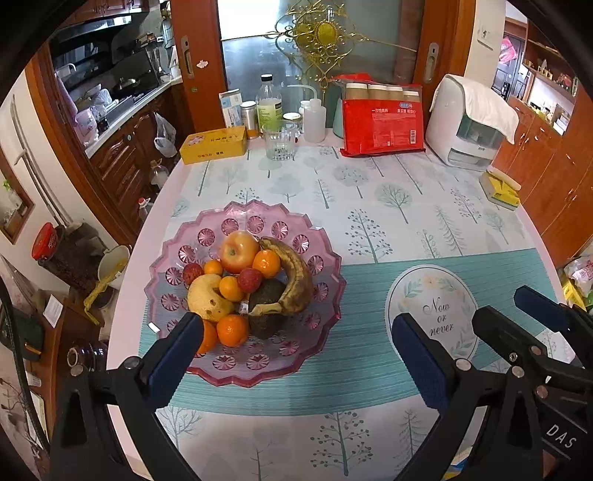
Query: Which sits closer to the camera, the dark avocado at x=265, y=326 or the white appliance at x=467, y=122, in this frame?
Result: the dark avocado
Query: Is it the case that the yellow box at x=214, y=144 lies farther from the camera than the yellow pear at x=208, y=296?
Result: yes
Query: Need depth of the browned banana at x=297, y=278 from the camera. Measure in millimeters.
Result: 286 millimeters
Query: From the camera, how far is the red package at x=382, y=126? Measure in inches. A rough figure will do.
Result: 20 inches
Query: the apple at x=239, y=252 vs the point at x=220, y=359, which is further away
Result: the apple at x=239, y=252
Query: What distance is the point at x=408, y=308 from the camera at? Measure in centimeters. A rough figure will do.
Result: 33 centimeters
